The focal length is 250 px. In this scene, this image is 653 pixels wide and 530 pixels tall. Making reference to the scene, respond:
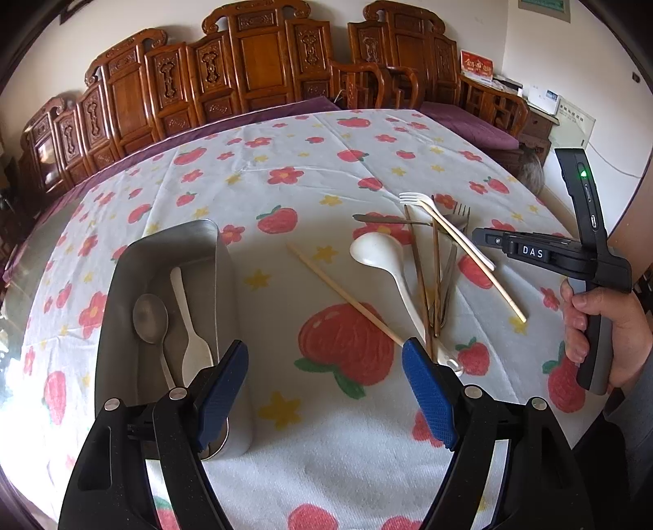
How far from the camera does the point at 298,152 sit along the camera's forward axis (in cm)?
40.6

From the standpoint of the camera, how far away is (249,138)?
0.468 metres

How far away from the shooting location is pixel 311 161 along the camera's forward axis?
383 mm

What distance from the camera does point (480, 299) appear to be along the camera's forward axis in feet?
0.721

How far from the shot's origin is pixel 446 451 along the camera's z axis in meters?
0.141

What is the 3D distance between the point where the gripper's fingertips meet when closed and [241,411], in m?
0.078

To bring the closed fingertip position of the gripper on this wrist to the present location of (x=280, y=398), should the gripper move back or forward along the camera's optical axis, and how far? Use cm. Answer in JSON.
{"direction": "forward", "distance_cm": 4.4}

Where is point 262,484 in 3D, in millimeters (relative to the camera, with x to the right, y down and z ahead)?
(-47, 151, 132)

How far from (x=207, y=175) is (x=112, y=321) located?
30.7cm

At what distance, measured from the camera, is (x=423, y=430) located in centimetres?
15.4

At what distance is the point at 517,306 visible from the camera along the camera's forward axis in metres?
0.207

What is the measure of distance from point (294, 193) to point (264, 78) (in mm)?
1035

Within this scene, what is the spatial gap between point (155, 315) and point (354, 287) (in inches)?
7.52

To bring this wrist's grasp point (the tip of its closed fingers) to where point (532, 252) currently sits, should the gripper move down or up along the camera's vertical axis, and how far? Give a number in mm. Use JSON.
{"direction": "up", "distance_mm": 54}

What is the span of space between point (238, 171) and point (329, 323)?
1.024 feet

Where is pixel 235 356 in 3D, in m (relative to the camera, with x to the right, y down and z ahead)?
(-0.039, 0.033, 0.098)

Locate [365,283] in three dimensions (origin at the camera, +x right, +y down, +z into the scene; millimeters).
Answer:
(37, 6, 237)

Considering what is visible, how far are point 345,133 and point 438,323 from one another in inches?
17.05

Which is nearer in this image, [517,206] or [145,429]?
[145,429]

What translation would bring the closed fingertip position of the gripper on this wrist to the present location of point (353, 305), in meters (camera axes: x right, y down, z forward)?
(0.025, -0.010, 0.091)

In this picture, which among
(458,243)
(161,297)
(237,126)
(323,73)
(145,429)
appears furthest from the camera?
(323,73)

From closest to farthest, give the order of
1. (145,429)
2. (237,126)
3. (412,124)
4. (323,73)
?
(145,429) → (412,124) → (237,126) → (323,73)

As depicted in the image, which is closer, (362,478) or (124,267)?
(362,478)

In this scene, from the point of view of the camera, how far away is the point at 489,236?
221 millimetres

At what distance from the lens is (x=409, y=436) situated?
15.3 centimetres

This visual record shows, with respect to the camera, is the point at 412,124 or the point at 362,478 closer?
the point at 362,478

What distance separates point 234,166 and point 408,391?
0.422 metres
